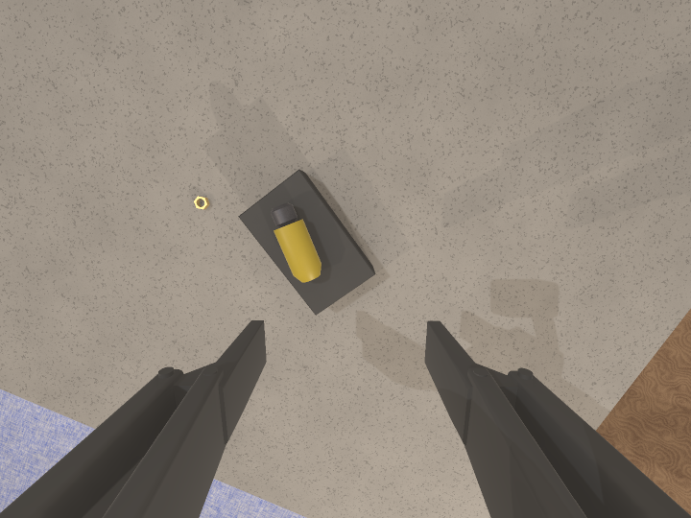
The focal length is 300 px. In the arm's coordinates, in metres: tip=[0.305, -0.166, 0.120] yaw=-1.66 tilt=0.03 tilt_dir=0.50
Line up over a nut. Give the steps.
Nut: at (198, 202)
Spot straight below the gripper: (347, 293)
Gap right in the image ~ -0.123 m
Gap up in the image ~ 0.067 m
Image right, in the arm's axes = (cos(yaw), sin(yaw)) = (cos(-1.66), sin(-1.66)) = (-0.089, -0.996)
Image up, in the arm's axes = (-sin(yaw), cos(yaw)) = (0.996, -0.089)
Move = gap right * image right + gap up * image up = -0.123 * (-0.089, -0.996) + 0.067 * (0.996, -0.089) = (0.078, 0.117) m
Target = tip + move = (0.305, -0.166) + (0.078, 0.117) = (0.383, -0.049) m
Length of the move = sqrt(0.078**2 + 0.117**2) = 0.141 m
Lined up before the move (within 0.02 m)? 0.141 >= 0.02, so no
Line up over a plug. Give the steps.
Plug: at (296, 244)
Spot straight below the gripper: (347, 293)
Gap right in the image ~ -0.035 m
Gap up in the image ~ 0.041 m
Image right, in the arm's axes = (cos(yaw), sin(yaw)) = (cos(-1.66), sin(-1.66)) = (-0.089, -0.996)
Image up, in the arm's axes = (-sin(yaw), cos(yaw)) = (0.996, -0.089)
Move = gap right * image right + gap up * image up = -0.035 * (-0.089, -0.996) + 0.041 * (0.996, -0.089) = (0.044, 0.031) m
Target = tip + move = (0.305, -0.166) + (0.044, 0.031) = (0.349, -0.135) m
Length of the move = sqrt(0.044**2 + 0.031**2) = 0.054 m
Lined up before the move (within 0.02 m)? 0.054 >= 0.02, so no
